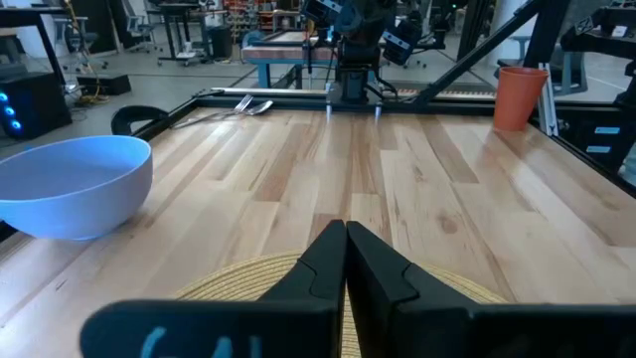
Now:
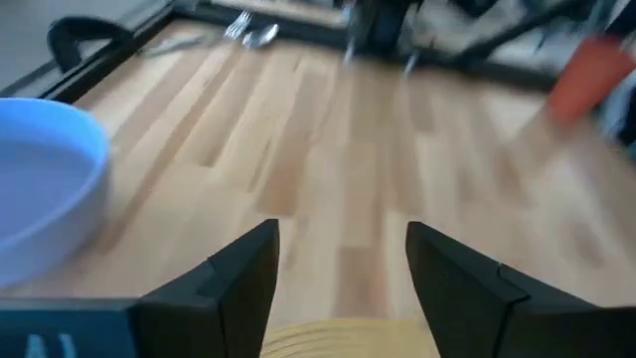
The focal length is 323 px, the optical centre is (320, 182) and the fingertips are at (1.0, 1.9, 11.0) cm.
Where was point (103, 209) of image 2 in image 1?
[143, 205]
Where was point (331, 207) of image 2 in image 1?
[309, 194]
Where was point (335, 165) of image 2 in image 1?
[314, 172]
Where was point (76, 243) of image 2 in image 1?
[120, 219]
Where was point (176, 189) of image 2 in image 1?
[195, 194]
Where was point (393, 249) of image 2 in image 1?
[356, 213]
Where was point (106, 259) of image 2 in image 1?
[146, 230]
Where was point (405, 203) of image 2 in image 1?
[368, 188]
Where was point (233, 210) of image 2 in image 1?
[236, 201]
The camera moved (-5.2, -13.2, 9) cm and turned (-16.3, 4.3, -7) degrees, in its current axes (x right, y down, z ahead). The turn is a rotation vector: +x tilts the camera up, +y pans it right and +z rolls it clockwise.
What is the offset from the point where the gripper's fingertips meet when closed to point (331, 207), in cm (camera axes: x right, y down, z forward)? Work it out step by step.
Same point in image 1: (309, 194)
Lens distortion: small
With the camera's turn undone = (309, 194) rotated by (16.3, -4.3, 7) degrees = (288, 97)
Disparity in y = 97 - 207 = -110 px
Pixels from centre = 97 - 182 = -85 px
Depth = (focal length * move down - pixels from centre * move ahead) / disparity = (323 * (-13.2) - (-85) * 9) / (-110) = (-4263.6 - (-765)) / (-110) = -3498.6 / (-110) = 31.8 cm
Right of the camera = (x - centre x) * depth / focal length = (331 - 320) * 31.8 / 323 = 1.1 cm
Down from the camera = (y - centre y) * depth / focal length = (207 - 182) * 31.8 / 323 = 2.5 cm
Offset = (right, down, depth) - fingertips = (1.1, 2.5, 31.8) - (1.0, 1.9, 11.0) = (0.1, 0.6, 20.8) cm
Would the fingertips close on that exact spot? no
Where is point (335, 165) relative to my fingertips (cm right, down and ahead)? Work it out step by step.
Same point in image 1: (314, 172)
Lens distortion: small
With the camera's turn undone = (314, 172) rotated by (16.3, -4.3, 7) degrees = (296, 74)
Disparity in y = 74 - 165 = -91 px
Pixels from centre = 74 - 182 = -108 px
Depth = (focal length * move down - pixels from centre * move ahead) / disparity = (323 * (-13.2) - (-108) * 9) / (-91) = (-4263.6 - (-972)) / (-91) = -3291.6 / (-91) = 36.2 cm
Right of the camera = (x - centre x) * depth / focal length = (335 - 320) * 36.2 / 323 = 1.7 cm
Down from the camera = (y - centre y) * depth / focal length = (165 - 182) * 36.2 / 323 = -1.9 cm
Offset = (right, down, depth) - fingertips = (1.7, -1.9, 36.2) - (1.0, 1.9, 11.0) = (0.7, -3.8, 25.2) cm
Would the fingertips close on that exact spot? no
